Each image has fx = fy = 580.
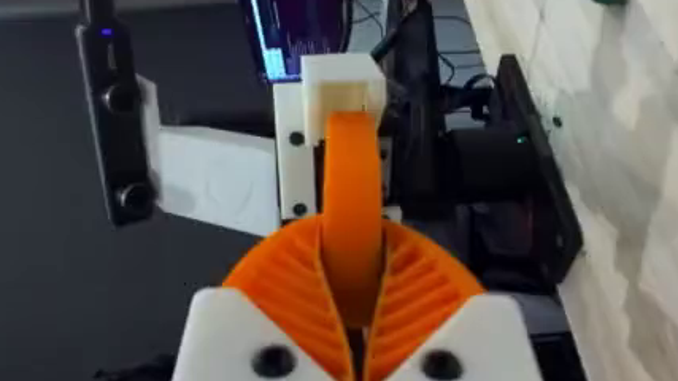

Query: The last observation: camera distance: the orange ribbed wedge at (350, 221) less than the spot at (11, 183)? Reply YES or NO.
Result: YES.
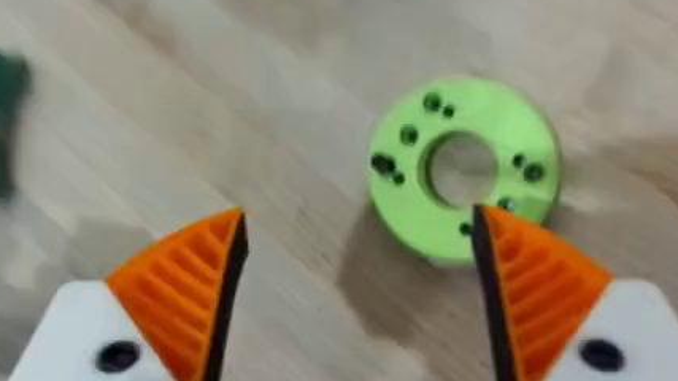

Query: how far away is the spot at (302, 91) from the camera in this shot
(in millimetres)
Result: 328 mm.
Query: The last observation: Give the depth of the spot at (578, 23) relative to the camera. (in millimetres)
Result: 279 mm.
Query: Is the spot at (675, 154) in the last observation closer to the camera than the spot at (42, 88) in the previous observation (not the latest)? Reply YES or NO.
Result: YES.
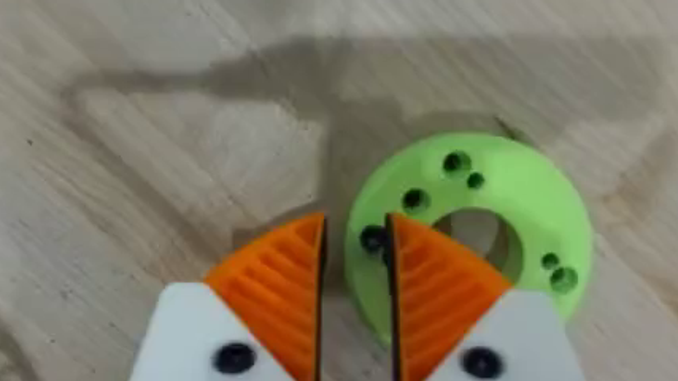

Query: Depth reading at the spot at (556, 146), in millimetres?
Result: 220 mm.
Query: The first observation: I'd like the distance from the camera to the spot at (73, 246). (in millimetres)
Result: 2615 mm.
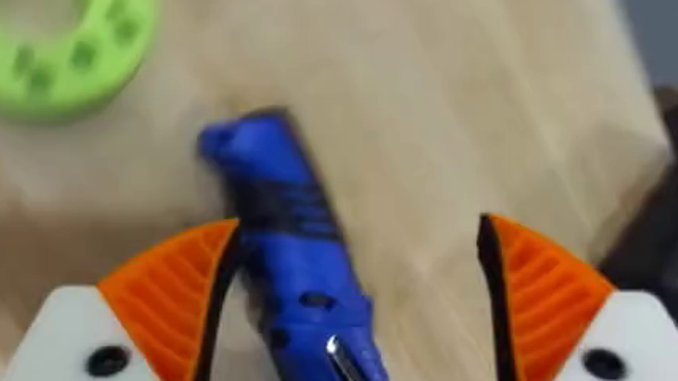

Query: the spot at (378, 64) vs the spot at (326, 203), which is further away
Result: The spot at (378, 64).
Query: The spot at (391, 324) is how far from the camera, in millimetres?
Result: 334 mm.
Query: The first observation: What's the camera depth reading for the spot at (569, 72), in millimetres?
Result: 404 mm.
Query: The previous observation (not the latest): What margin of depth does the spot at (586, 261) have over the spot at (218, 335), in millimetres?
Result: 59 mm.
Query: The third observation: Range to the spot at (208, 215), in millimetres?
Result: 220 mm.
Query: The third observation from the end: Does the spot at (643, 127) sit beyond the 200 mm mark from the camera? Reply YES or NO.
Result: YES.
